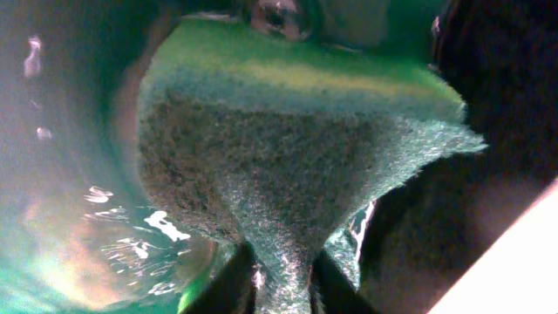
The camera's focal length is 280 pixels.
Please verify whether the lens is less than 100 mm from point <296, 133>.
Yes.

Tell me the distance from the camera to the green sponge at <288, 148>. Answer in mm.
66

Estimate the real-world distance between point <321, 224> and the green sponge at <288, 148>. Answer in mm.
28

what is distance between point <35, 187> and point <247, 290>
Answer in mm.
66

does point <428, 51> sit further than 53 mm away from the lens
Yes.

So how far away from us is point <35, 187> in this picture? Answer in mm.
79

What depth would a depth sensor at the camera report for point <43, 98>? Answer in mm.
65

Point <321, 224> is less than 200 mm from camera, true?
Yes.

